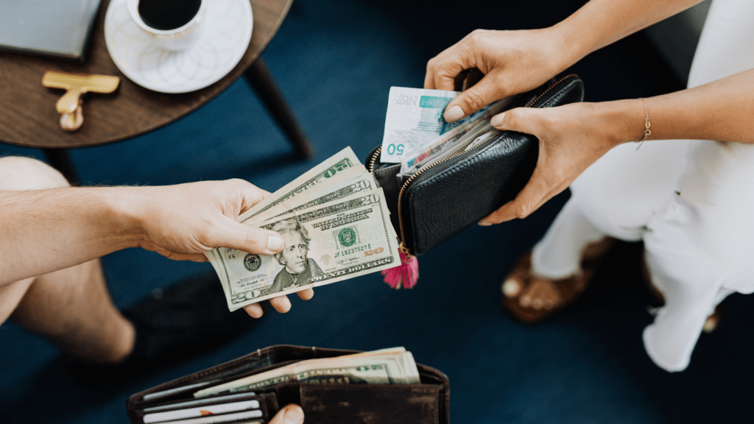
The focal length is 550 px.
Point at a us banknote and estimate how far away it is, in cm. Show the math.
Location: (332, 372)
Edges: (194, 394), (415, 363)
Span in pixels = sqrt((415 - 194)^2 + (394 - 363)^2) = 223 px
True span ≈ 17.2 cm
Distance from the camera = focal length * true span / span in pixels = 550 * 17.2 / 223 = 42.4 cm
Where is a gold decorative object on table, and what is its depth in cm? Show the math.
Location: (76, 93)
Edges: (55, 107), (116, 76)
Span in pixels = sqrt((116 - 55)^2 + (107 - 76)^2) = 68 px
True span ≈ 6.3 cm
Distance from the camera = focal length * true span / span in pixels = 550 * 6.3 / 68 = 51.0 cm
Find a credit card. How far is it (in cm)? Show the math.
Location: (205, 412)
Edges: (144, 418), (258, 405)
Span in pixels = sqrt((258 - 144)^2 + (418 - 405)^2) = 115 px
True span ≈ 8.8 cm
Distance from the camera = focal length * true span / span in pixels = 550 * 8.8 / 115 = 42.1 cm
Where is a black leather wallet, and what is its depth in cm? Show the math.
Location: (467, 177)
Edges: (395, 226), (583, 93)
Span in pixels = sqrt((583 - 395)^2 + (226 - 93)^2) = 230 px
True span ≈ 18.7 cm
Distance from the camera = focal length * true span / span in pixels = 550 * 18.7 / 230 = 44.7 cm
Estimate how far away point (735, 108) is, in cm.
41.4
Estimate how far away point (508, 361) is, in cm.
69.1
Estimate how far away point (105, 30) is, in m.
0.517
